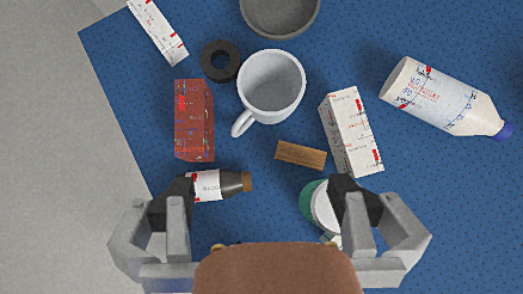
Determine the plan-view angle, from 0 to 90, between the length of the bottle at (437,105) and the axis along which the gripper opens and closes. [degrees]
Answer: 31
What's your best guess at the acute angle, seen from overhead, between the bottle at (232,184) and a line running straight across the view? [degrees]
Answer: 7
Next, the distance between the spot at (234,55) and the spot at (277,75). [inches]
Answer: 3
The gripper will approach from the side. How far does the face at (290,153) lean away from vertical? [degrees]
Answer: 89
